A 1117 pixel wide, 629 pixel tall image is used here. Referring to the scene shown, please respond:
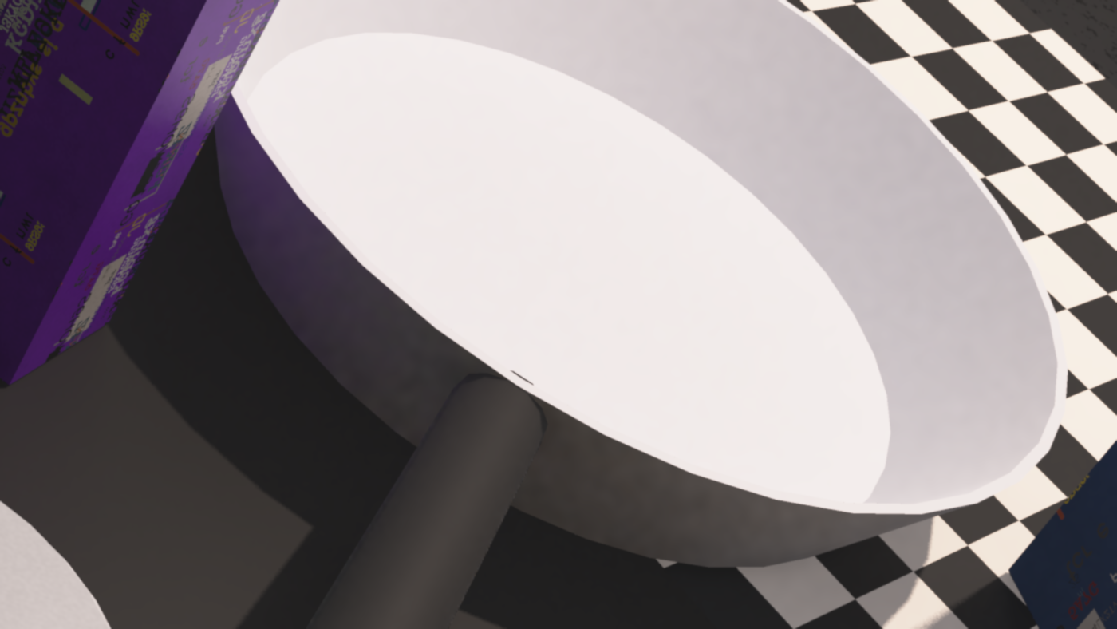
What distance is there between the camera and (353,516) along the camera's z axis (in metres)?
0.586

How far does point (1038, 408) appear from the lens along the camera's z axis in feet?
2.226

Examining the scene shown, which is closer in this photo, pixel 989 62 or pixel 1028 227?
pixel 1028 227

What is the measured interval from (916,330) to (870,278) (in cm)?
2.4

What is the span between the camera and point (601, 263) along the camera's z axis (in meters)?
0.703

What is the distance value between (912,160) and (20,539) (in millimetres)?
430

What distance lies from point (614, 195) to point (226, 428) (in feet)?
0.579

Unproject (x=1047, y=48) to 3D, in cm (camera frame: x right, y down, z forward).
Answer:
(17.2, -9.4, 96.4)

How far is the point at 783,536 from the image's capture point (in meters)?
0.612

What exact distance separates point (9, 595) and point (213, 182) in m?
0.302

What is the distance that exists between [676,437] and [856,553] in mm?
54

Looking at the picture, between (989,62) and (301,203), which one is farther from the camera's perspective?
(989,62)

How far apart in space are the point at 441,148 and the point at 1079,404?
0.677 ft

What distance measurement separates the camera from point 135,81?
20.57 inches

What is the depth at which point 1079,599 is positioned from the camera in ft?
2.214

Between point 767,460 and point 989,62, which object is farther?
point 989,62

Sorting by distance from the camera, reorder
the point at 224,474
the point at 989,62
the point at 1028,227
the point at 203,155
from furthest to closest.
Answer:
the point at 989,62 > the point at 1028,227 > the point at 203,155 > the point at 224,474

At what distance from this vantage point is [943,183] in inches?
29.56

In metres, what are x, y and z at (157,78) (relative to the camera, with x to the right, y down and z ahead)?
(-0.076, -0.045, 0.520)

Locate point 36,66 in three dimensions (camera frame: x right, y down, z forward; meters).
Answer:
(-0.101, -0.048, 0.531)

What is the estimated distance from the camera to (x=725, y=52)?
772 mm

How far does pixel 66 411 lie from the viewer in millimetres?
567

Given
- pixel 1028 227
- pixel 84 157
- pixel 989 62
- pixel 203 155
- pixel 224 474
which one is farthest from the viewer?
pixel 989 62
